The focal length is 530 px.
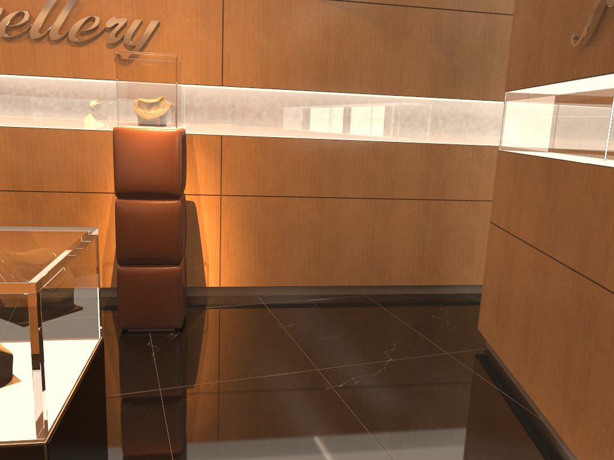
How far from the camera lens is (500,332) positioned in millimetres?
3536

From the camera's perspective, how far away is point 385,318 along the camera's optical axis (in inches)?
175

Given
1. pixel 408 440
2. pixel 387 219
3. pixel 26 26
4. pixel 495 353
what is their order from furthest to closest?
pixel 387 219, pixel 26 26, pixel 495 353, pixel 408 440

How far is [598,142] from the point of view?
7.95ft

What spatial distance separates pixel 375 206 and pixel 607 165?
2.62 meters

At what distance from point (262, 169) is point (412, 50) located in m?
1.67

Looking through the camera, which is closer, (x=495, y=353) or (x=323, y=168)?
(x=495, y=353)

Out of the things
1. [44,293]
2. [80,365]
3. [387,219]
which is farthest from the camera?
[387,219]

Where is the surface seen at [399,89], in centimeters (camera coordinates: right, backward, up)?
(81, -468, 124)

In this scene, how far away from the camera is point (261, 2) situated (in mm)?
4354

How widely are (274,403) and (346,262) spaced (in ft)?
6.82

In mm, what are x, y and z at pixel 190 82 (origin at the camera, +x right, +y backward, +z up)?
(-963, -4390, 1215)

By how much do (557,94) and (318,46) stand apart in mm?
2216

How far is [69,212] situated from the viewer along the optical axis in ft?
14.6

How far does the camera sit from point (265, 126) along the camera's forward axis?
4565 millimetres

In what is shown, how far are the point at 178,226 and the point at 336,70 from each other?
1.94m

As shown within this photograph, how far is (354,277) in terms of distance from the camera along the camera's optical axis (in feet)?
16.3

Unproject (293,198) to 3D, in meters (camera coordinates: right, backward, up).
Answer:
(-0.12, -4.72, 0.28)

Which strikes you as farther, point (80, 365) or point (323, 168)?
point (323, 168)

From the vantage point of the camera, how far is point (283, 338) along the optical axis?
3957 mm

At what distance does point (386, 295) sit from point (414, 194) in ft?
3.26

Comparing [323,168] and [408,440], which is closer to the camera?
[408,440]

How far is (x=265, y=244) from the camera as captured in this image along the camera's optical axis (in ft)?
15.6
